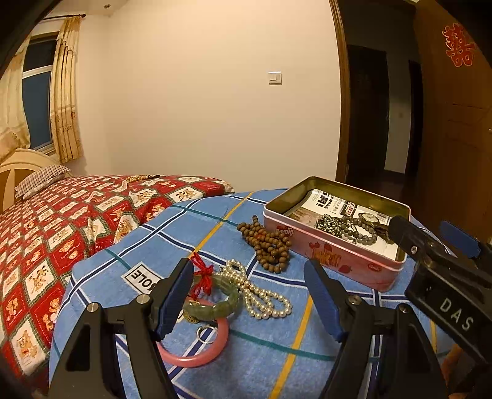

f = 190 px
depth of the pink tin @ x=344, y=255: 18.4 centimetres.
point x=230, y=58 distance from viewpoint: 99.4 centimetres.
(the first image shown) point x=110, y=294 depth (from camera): 15.5 centimetres.
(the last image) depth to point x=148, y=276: 19.5 centimetres.
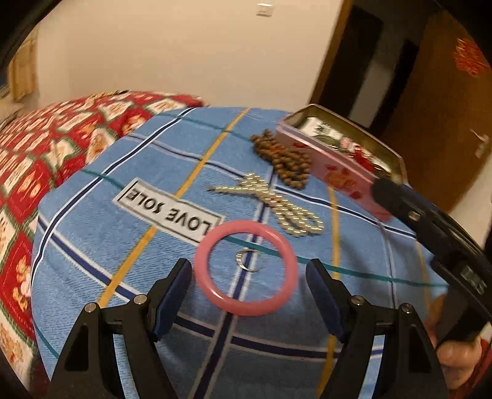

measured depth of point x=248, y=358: 9.0 centimetres.
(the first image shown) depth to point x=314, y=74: 91.7 centimetres.
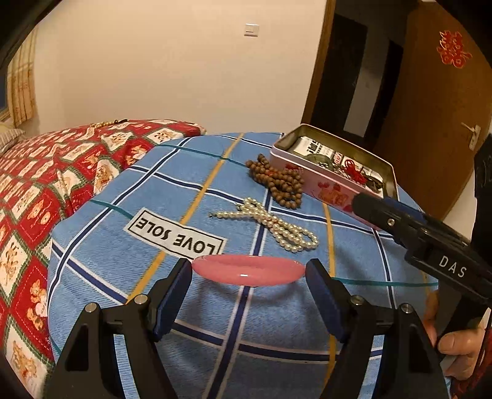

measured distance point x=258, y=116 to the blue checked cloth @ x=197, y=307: 129.8 centimetres.
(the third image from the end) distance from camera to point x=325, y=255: 20.3 centimetres.
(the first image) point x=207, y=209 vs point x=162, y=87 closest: Point x=207, y=209.
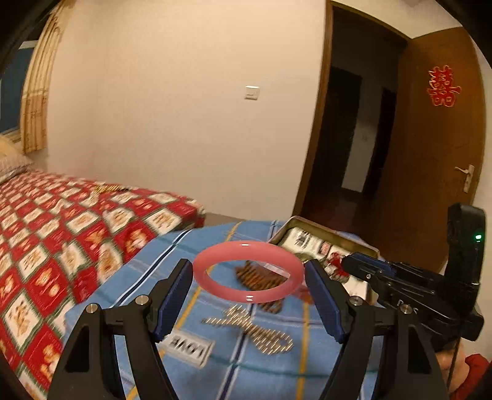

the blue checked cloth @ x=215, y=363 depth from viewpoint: 15.3 centimetres.
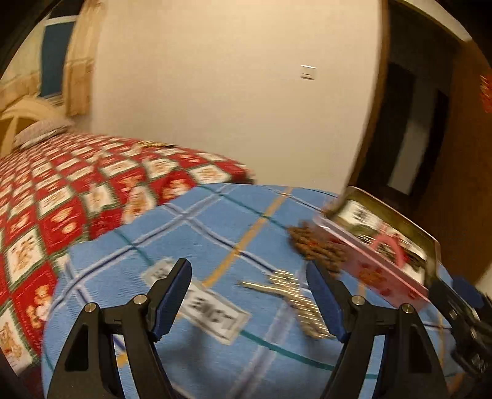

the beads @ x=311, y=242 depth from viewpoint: 21.0 centimetres.
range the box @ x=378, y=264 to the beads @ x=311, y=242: 8.6 centimetres.
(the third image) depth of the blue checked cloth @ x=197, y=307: 12.2 centimetres.
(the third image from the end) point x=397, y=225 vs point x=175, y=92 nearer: Point x=397, y=225.
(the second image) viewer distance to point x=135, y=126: 25.3 centimetres.
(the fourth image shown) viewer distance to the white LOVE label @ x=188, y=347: 16.4 centimetres.
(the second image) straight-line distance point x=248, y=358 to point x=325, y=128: 36.0 centimetres.
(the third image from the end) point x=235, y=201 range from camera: 21.8 centimetres.
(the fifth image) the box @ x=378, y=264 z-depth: 16.9 centimetres.
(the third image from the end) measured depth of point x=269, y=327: 11.9 centimetres.
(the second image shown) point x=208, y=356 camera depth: 8.6 centimetres.
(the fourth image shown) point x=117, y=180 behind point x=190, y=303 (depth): 120.3 centimetres.
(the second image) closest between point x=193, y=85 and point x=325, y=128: Point x=325, y=128.
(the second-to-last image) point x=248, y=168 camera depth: 130.2 centimetres.
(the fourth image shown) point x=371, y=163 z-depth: 258.1 centimetres.
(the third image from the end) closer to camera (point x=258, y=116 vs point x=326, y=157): Point x=326, y=157.
